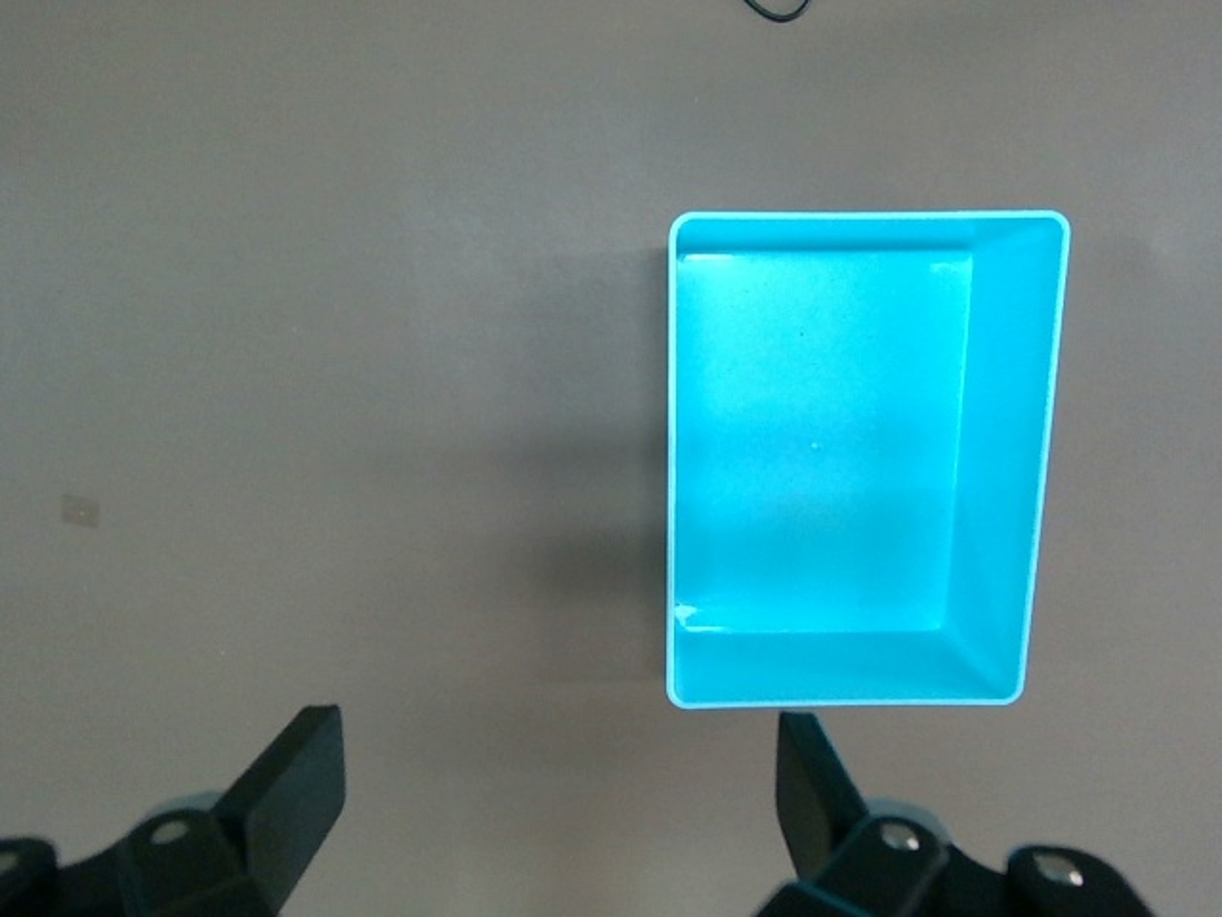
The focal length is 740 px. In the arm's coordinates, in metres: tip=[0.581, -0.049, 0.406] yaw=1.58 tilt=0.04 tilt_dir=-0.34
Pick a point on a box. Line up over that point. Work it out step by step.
Box: pixel (1012, 461)
Going straight down, the gripper lands at: (603, 459)
Gap right in the picture ≈ 0.277 m
Gap up in the picture ≈ 0.006 m
Picture right, in the arm's axes = (cos(yaw), sin(yaw)) = (cos(1.58), sin(1.58)) = (-0.009, 1.000)
Picture up, in the arm's axes = (-sin(yaw), cos(yaw)) = (-1.000, -0.009)
Move = gap right · picture right + gap up · picture up = 0.277 · (-0.009, 1.000) + 0.006 · (-1.000, -0.009) = (-0.008, 0.277) m
New position = tip + move = (0.581, -0.049) + (-0.008, 0.277) = (0.573, 0.228) m
Distance to move = √((-0.008)² + 0.277²) = 0.277 m
Lined up already (within 0.02 m)? 0.277 ≥ 0.02, so no
